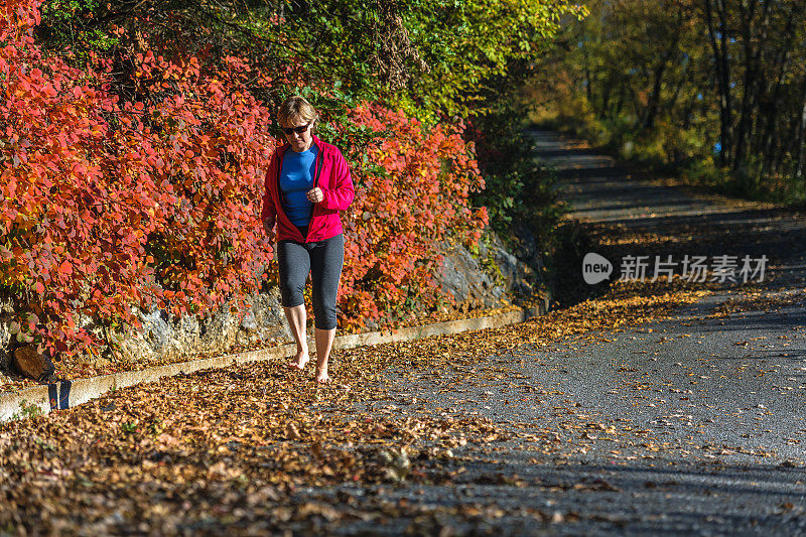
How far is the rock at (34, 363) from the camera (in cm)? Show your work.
Opposite edges: (14, 351), (54, 378)
True size ≈ 33.0 cm
Size in pixels = √((54 - 14)² + (378 - 351)²) = 48 px
Focal length ≈ 1510 px
Depth = focal length × true size / size in pixels = 1510 × 33.0 / 48 = 1038.1 cm
